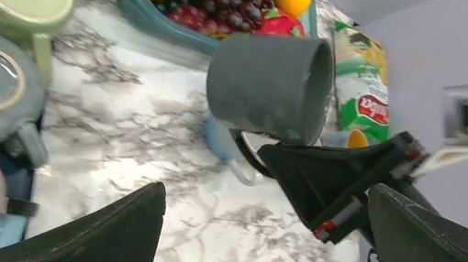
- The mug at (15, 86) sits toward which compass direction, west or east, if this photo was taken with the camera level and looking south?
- East
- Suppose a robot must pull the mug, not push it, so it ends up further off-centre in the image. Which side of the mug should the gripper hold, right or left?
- Left
